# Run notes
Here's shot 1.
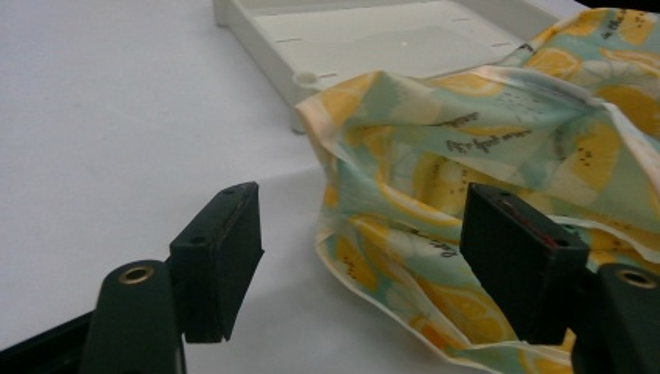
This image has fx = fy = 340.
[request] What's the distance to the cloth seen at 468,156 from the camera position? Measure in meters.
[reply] 0.142 metres
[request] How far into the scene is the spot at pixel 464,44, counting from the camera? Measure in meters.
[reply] 0.363 metres
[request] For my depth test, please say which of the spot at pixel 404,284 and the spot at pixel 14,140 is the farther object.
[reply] The spot at pixel 14,140
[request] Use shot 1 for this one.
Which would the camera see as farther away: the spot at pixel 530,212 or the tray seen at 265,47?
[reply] The tray seen at 265,47
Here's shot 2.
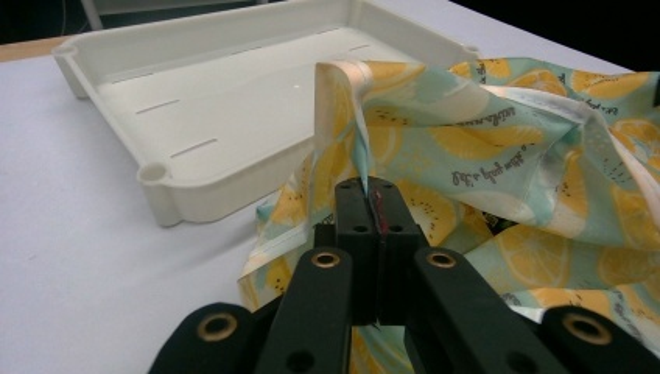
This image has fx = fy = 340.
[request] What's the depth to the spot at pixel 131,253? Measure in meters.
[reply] 0.185 metres
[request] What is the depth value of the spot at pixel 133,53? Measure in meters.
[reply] 0.296 metres
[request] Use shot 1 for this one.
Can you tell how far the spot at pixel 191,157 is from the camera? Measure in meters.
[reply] 0.203 metres
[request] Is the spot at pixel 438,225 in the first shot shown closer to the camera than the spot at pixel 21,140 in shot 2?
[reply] Yes
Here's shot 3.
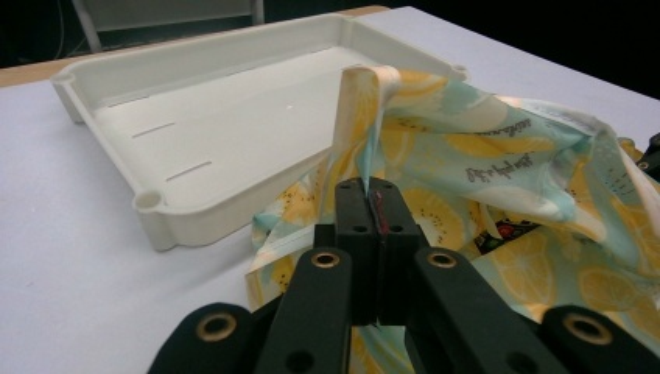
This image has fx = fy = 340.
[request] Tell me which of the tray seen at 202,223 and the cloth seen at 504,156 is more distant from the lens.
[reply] The tray
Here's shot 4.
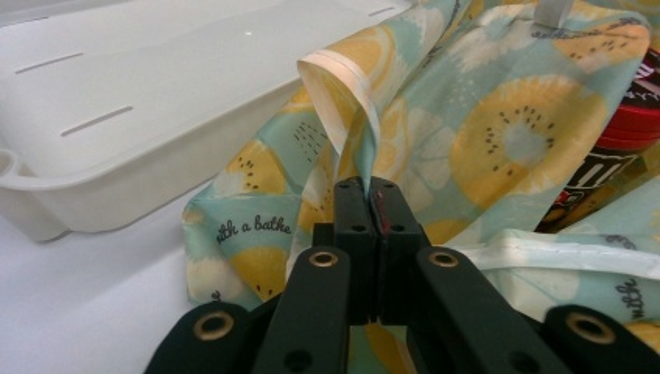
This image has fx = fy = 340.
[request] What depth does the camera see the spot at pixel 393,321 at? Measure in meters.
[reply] 0.079 metres
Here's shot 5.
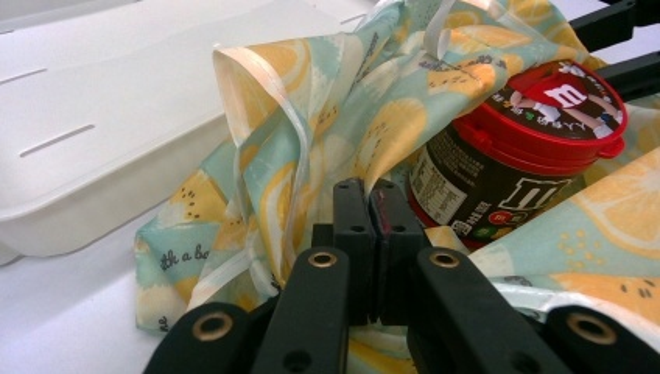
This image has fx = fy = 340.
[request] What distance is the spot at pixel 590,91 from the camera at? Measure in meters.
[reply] 0.128 metres
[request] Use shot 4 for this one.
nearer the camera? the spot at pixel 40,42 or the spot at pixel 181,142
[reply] The spot at pixel 181,142
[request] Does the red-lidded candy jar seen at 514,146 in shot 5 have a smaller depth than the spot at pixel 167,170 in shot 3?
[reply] Yes
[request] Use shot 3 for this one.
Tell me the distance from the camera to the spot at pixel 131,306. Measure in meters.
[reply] 0.178 metres
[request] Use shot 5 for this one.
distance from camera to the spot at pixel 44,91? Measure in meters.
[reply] 0.196 metres
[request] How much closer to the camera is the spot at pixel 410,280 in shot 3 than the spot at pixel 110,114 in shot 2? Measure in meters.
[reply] 0.131 metres
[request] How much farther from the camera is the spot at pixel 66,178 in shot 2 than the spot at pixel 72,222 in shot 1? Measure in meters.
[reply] 0.051 metres
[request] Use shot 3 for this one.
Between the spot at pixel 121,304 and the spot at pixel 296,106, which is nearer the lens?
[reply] The spot at pixel 121,304
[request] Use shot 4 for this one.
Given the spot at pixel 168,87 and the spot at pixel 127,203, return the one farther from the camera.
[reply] The spot at pixel 168,87
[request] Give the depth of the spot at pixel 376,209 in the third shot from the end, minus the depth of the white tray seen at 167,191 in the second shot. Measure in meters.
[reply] -0.085 metres
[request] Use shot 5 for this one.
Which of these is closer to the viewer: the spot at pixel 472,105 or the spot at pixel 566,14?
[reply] The spot at pixel 472,105
